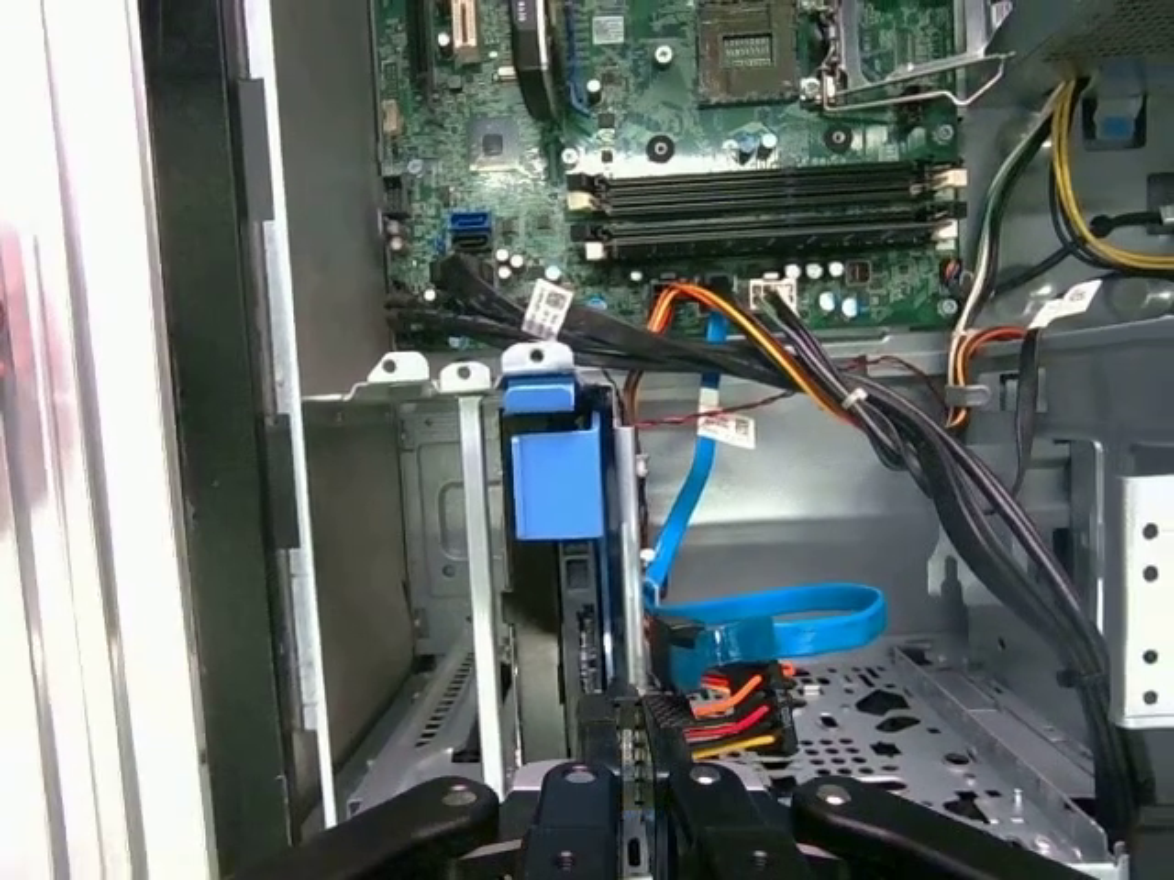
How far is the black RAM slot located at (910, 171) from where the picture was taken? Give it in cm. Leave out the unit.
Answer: 29.9
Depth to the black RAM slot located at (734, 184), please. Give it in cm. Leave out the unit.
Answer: 30.4
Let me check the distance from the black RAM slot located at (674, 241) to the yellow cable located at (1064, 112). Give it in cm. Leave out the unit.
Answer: 16.2
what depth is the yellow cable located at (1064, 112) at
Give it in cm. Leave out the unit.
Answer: 28.5
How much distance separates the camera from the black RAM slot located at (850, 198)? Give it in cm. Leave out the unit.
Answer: 30.1
